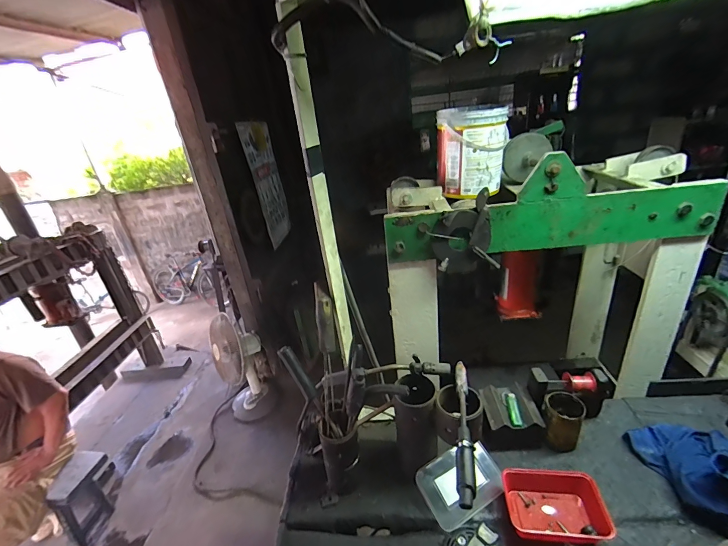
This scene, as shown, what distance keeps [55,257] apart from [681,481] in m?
2.950

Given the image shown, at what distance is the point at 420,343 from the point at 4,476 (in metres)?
2.099

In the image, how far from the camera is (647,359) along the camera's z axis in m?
1.001

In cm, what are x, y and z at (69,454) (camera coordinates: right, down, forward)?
(-145.3, 89.8, 168.1)

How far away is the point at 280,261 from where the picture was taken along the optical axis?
2538 mm

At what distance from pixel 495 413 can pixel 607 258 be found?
784mm

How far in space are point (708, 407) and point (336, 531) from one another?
0.948 m

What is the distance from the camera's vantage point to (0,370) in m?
1.479

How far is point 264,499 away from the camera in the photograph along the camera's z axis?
1.695 meters

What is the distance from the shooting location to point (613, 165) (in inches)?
36.78

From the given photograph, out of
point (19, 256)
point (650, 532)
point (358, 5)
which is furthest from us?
point (19, 256)

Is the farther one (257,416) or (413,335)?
(257,416)

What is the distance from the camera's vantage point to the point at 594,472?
74.0cm

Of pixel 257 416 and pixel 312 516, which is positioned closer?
pixel 312 516

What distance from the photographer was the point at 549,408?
0.773m

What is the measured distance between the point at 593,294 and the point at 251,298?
1817 millimetres

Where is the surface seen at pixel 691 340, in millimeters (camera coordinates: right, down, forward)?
(1106, 230, 1151)

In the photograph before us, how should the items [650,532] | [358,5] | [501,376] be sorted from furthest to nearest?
[501,376]
[650,532]
[358,5]

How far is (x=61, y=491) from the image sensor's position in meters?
1.624

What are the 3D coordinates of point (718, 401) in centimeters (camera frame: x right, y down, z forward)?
(88.9, 32.3, 85.4)

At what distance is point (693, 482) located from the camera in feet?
2.083

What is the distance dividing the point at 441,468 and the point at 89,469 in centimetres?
194.3

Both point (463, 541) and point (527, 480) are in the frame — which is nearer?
point (463, 541)
